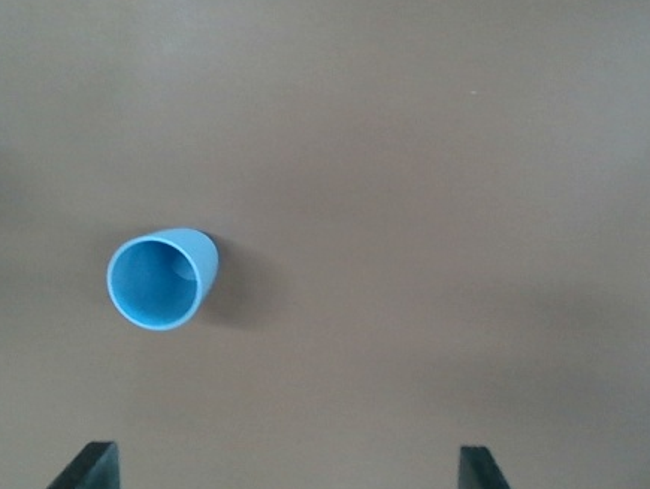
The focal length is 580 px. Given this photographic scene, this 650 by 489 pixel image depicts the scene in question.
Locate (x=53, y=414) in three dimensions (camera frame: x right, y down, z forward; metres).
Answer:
(-0.296, 0.185, 0.627)

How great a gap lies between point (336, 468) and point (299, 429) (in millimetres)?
60

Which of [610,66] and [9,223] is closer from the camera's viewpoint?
[610,66]

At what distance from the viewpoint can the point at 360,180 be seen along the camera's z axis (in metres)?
0.550

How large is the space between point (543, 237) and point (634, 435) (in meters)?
0.234

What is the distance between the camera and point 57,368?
615mm

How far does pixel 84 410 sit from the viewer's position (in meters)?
0.623

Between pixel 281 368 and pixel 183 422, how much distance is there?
0.126 metres

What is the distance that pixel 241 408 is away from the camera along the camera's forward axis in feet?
1.999

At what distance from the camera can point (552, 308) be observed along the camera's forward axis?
22.15 inches

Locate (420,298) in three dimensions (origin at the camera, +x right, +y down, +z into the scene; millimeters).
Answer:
(94, 53, 570)

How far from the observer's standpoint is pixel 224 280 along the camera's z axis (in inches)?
22.88

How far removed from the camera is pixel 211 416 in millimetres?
613

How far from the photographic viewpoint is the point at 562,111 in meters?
0.524

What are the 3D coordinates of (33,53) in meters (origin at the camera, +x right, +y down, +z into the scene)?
(-0.275, -0.181, 0.548)

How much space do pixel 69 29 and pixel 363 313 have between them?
388mm

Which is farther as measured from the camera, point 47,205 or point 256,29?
point 47,205

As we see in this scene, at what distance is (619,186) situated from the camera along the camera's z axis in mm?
534

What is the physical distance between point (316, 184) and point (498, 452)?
0.336m

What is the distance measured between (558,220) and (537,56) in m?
0.152

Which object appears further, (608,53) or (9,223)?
(9,223)
